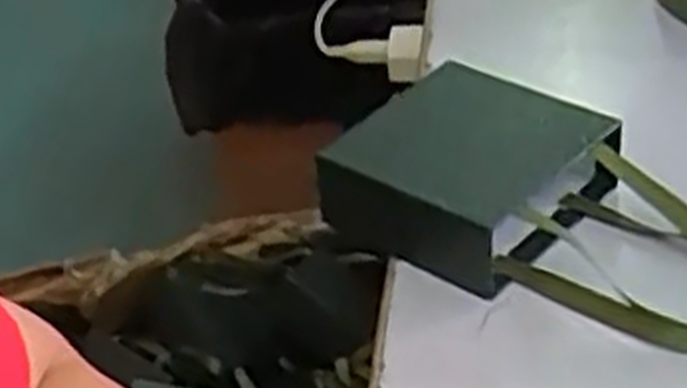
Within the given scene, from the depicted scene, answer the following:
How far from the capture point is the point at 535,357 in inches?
16.48

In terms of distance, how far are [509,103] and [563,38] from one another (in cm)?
15.5

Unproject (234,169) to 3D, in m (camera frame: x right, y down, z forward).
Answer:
(-0.139, -0.031, 1.502)

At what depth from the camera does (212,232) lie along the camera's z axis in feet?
3.21

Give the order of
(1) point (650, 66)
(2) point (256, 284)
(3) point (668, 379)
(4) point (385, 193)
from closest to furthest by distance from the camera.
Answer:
1. (3) point (668, 379)
2. (4) point (385, 193)
3. (1) point (650, 66)
4. (2) point (256, 284)

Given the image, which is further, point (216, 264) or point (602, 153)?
point (216, 264)

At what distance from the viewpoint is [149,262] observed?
0.91 meters

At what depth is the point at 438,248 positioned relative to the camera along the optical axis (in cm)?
44.7

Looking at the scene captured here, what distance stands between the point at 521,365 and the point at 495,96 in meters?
0.13

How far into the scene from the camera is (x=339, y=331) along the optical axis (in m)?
0.86

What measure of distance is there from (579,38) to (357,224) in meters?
0.23

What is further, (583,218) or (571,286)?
(583,218)

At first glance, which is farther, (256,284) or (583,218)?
(256,284)

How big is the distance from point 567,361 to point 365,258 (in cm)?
52.8

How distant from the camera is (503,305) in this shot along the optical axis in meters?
0.44

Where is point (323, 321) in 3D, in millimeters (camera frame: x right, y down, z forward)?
(-15, 94, 863)

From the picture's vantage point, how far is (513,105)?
493 mm

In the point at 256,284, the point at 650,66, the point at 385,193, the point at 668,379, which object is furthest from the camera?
the point at 256,284

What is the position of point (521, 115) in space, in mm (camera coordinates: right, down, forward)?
(74, -32, 489)

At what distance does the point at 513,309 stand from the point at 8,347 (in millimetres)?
193

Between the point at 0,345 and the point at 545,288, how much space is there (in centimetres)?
20.8

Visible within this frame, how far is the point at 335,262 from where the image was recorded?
95.4cm

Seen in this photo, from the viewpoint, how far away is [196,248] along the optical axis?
94.4cm
